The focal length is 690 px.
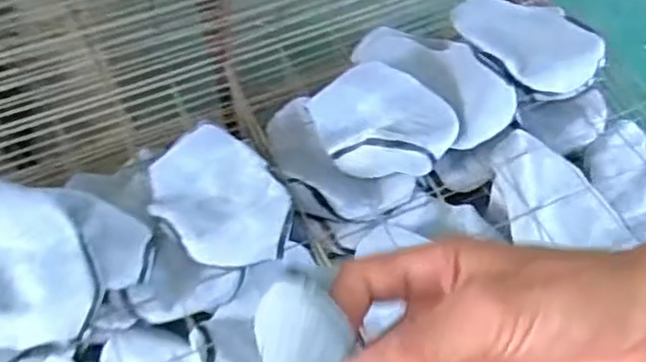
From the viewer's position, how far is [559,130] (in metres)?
1.114

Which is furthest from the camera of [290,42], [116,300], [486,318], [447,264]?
[290,42]

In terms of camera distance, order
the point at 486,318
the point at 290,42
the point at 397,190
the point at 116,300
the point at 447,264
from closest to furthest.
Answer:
the point at 486,318 → the point at 447,264 → the point at 116,300 → the point at 397,190 → the point at 290,42

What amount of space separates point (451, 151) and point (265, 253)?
1.120 feet

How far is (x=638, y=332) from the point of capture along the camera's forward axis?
26.0cm

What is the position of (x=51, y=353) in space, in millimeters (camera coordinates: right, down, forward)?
(-377, 240, 959)

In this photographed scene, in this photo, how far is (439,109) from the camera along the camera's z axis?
1.105 metres

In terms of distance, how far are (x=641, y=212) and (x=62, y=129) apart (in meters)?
0.974

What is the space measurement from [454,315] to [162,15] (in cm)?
97.1

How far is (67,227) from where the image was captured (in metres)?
0.983

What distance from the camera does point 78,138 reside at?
127.1 cm

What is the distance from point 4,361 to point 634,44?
1.559 m

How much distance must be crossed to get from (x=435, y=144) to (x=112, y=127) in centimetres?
61.5

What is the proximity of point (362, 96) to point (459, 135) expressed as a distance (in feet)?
0.584

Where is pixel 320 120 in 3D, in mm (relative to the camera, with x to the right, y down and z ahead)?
(-4, -97, 1109)

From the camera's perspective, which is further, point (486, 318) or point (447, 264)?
point (447, 264)

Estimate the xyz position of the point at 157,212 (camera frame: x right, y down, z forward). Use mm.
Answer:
(-248, 47, 1036)

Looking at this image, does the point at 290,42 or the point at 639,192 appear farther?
the point at 290,42

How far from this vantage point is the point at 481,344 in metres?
0.257

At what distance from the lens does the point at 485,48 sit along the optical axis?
45.87 inches

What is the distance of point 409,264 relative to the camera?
30.2 cm

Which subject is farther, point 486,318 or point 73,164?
point 73,164

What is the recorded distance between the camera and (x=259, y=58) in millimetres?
1260
